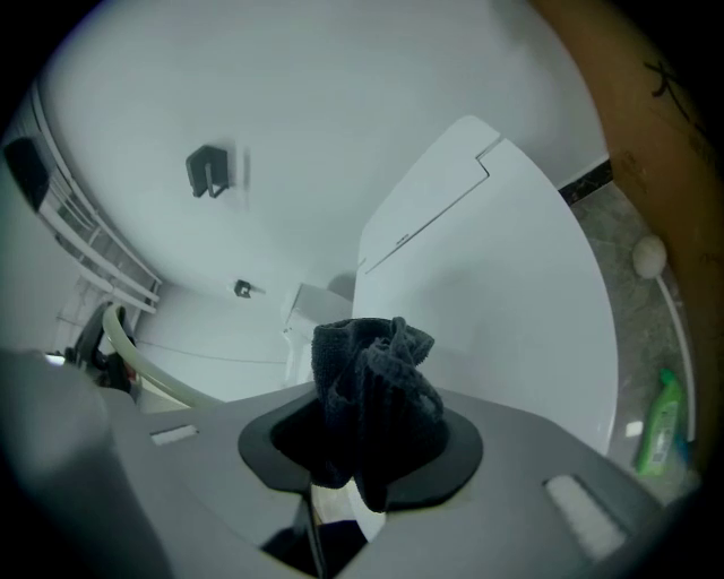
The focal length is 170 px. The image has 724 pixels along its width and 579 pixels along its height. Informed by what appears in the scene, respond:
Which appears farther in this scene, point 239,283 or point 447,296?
point 239,283

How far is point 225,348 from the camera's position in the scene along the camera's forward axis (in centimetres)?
196.6

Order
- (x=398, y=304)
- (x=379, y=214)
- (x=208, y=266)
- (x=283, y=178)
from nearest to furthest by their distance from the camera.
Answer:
(x=398, y=304), (x=379, y=214), (x=283, y=178), (x=208, y=266)

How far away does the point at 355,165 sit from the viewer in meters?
0.42

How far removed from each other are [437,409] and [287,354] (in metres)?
2.62

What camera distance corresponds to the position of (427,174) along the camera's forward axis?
0.874 feet

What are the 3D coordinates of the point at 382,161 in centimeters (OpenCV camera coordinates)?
(5.8, -37.3, 40.0)

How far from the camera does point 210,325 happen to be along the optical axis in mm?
1955

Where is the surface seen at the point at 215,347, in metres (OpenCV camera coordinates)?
(-2.067, 0.747, 1.906)

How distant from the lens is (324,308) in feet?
2.74

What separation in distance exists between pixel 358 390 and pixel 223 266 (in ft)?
5.01

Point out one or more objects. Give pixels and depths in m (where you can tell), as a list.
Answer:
- brush handle [137, 365]
- cloth [372, 386]: 0.073 m
- green bottle [656, 424]

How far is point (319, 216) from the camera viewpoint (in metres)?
0.62

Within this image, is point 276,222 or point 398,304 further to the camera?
point 276,222

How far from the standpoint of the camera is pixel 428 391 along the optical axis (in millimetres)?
68

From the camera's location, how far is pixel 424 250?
233 millimetres

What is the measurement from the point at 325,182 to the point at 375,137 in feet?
0.69

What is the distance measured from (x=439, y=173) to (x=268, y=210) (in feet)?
2.14
